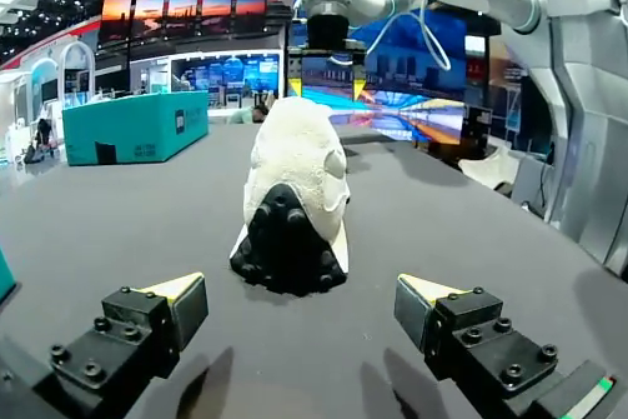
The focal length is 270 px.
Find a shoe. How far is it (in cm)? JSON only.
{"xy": [295, 190], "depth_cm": 15.3}
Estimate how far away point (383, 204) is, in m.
0.327
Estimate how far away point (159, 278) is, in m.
0.172
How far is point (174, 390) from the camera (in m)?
0.089
